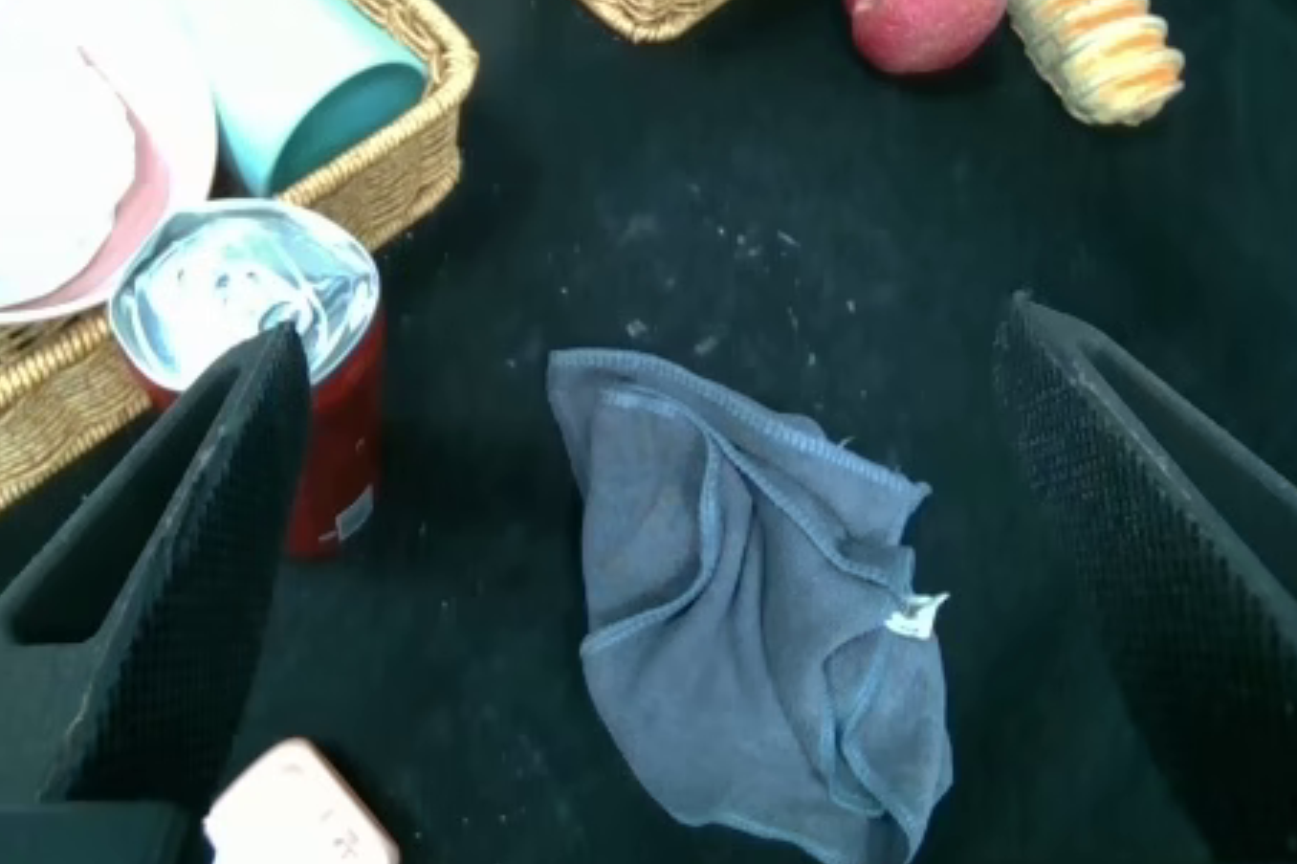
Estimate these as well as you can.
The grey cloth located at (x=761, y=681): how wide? 111mm
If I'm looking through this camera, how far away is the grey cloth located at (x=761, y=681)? 305mm
